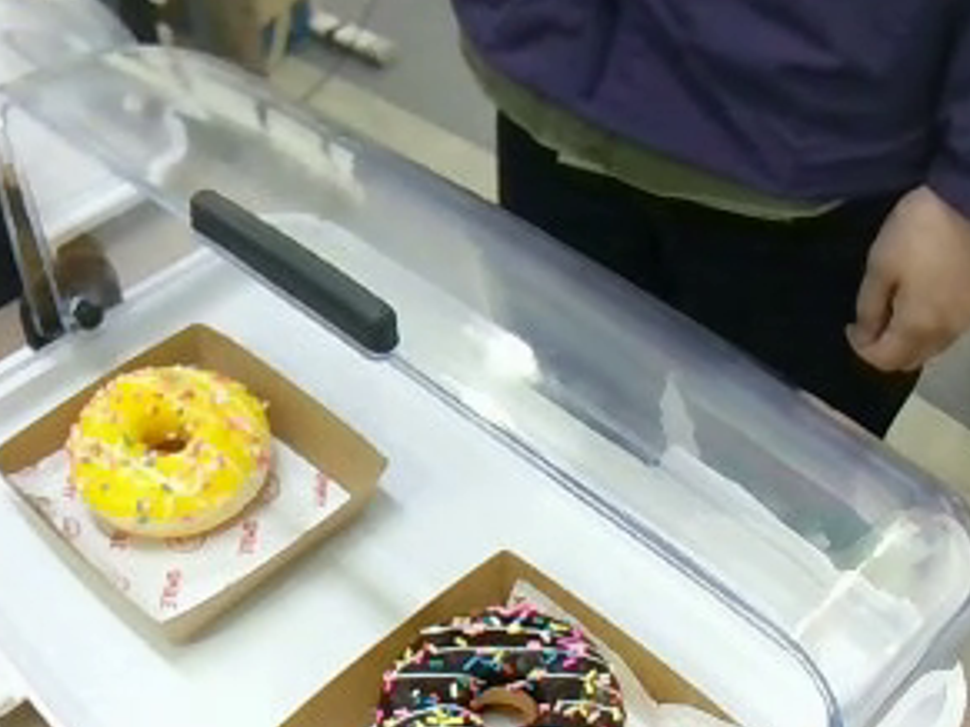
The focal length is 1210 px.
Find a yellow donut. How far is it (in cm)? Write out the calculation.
Location: (171, 441)
Endpoints: (68, 451), (271, 451)
Size in pixels = 271 - 68 = 203 px
Real size ~ 9.4 cm
Distance from the camera = focal length * real size / size in pixels = 1210 * 9.4 / 203 = 56.0 cm
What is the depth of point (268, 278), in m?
0.373
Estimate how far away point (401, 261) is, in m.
0.399
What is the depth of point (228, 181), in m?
0.442
